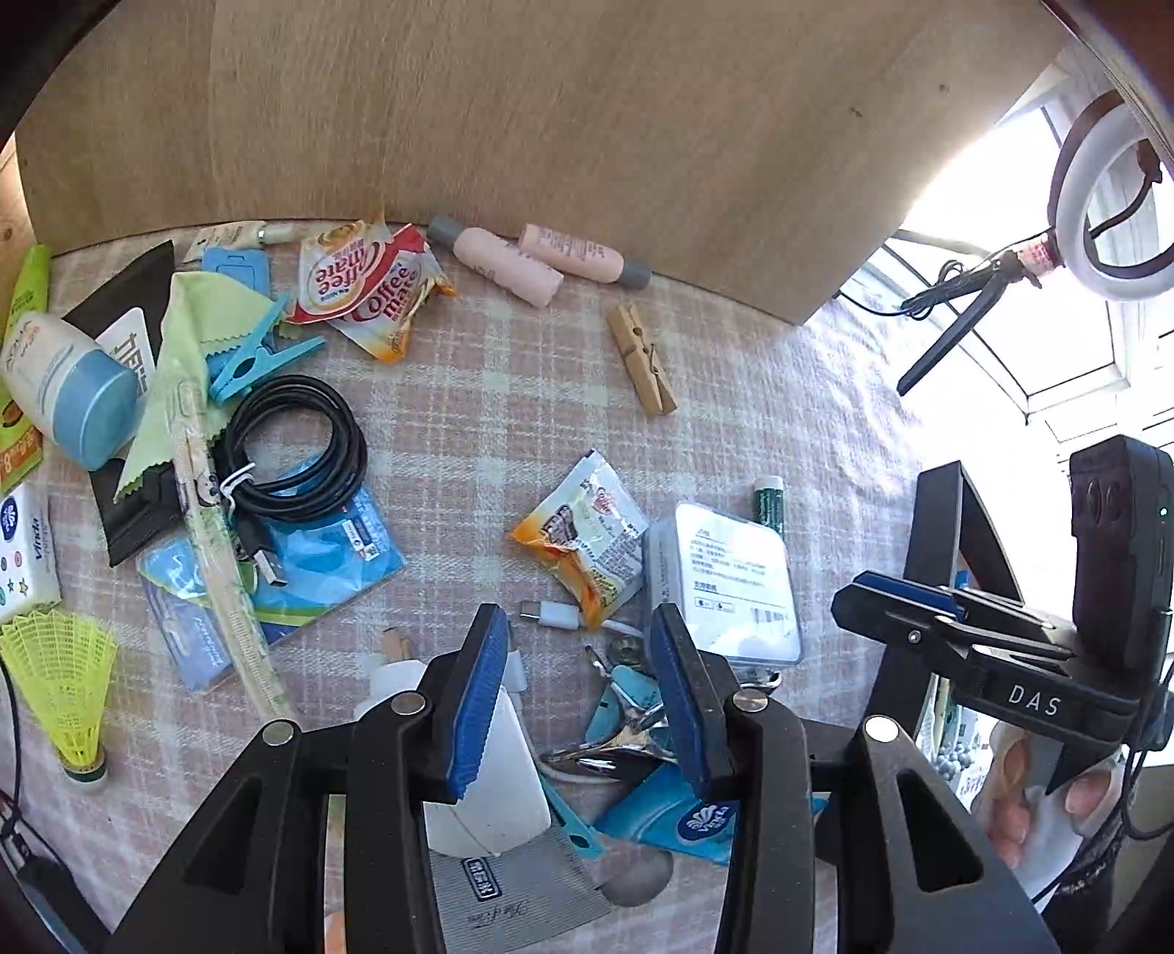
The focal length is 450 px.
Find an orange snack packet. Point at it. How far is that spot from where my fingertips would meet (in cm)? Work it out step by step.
Where the fingertips would meet: at (578, 612), depth: about 13.1 cm
Orange snack packet: at (587, 543), depth: about 16.8 cm
Forward = object depth - fingertip depth = 16.8 - 13.1 = 3.7 cm
Right of the fingertips: about 0.3 cm
Down from the fingertips: about -1.7 cm
Straight-line distance = sqrt(forward^2 + right^2 + down^2) = sqrt(3.7^2 + 0.3^2 + (-1.7)^2) = 4.1 cm
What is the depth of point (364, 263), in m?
0.150
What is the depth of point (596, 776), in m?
0.149
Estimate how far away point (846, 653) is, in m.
0.215
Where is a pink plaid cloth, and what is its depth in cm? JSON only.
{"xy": [499, 410], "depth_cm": 17.0}
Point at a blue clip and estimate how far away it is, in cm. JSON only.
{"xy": [257, 352], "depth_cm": 11.9}
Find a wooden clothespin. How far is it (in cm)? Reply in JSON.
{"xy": [642, 360], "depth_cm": 18.7}
